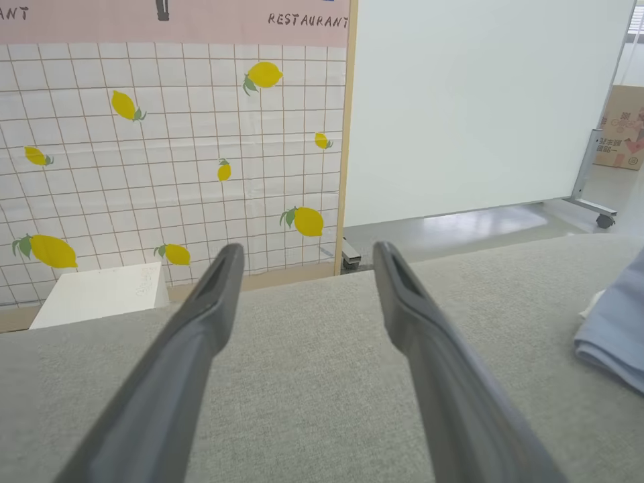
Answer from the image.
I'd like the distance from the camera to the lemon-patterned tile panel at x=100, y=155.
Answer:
61.4 centimetres
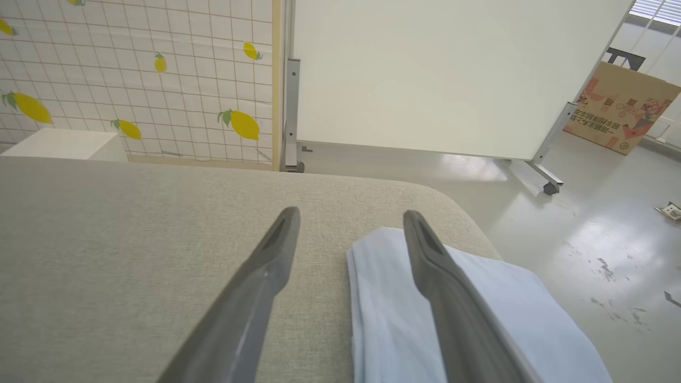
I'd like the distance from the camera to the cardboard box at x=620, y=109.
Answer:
162.1 centimetres
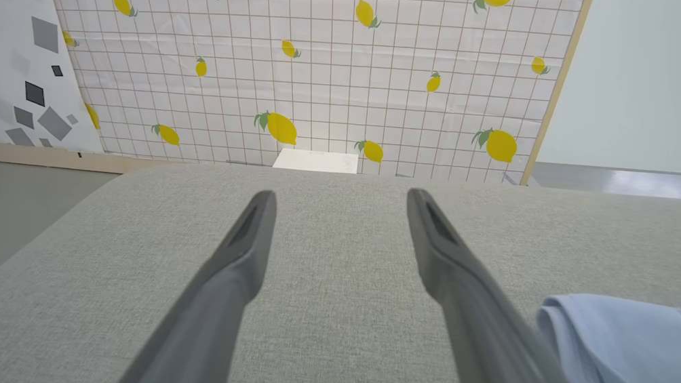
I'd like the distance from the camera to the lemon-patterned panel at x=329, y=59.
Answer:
79.3 centimetres
